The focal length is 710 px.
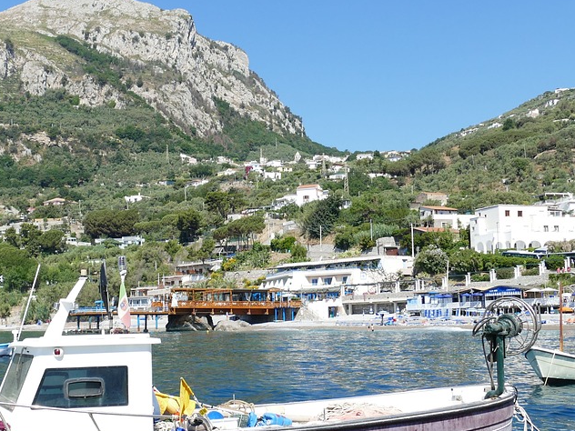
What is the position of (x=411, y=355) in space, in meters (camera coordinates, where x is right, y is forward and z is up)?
(6.52, 38.92, -7.57)

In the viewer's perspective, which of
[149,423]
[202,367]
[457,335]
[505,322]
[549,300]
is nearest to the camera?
[149,423]

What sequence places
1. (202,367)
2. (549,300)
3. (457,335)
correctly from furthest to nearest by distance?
(549,300) > (457,335) > (202,367)

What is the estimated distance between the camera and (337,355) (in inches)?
1594

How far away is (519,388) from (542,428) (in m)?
8.00

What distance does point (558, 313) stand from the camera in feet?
213

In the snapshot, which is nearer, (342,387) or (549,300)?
(342,387)

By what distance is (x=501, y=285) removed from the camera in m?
73.7

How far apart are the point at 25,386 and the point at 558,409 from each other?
1713 cm

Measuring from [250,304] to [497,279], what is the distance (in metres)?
26.1

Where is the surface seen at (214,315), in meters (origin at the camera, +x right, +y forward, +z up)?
(-8.16, 78.12, -11.08)

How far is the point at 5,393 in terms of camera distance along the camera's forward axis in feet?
35.0

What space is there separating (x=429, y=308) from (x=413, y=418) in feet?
198

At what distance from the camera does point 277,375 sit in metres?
30.3

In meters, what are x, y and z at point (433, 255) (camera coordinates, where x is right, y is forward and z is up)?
(15.95, 82.14, -4.67)

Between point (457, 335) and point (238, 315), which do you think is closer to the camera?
point (457, 335)

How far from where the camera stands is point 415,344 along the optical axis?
157 feet

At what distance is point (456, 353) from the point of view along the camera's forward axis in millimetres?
40532

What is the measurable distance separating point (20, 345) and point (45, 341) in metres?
0.53

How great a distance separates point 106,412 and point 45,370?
45.9 inches

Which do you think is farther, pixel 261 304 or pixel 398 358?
pixel 261 304

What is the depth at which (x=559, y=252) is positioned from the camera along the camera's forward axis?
84.0 meters

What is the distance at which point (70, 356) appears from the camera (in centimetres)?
1045
